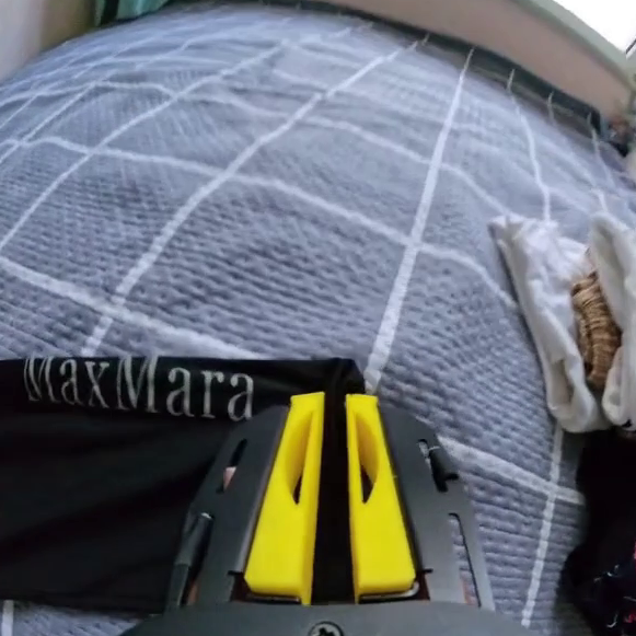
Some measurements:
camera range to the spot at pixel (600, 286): 9.2 in.
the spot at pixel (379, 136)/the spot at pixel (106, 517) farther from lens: The spot at pixel (379, 136).
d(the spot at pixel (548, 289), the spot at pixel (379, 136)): 11.5 in.
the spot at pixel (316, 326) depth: 8.8 in.
